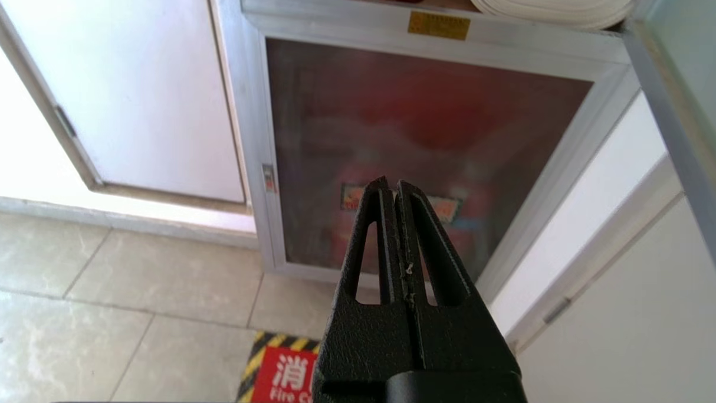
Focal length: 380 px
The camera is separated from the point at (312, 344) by 1.2 meters.
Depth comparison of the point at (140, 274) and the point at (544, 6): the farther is the point at (140, 274).
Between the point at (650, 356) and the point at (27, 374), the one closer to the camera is the point at (650, 356).
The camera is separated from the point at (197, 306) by 1.3 meters.
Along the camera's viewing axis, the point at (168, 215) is 1.3 meters out.
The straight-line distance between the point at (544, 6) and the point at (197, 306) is 1.2 meters.
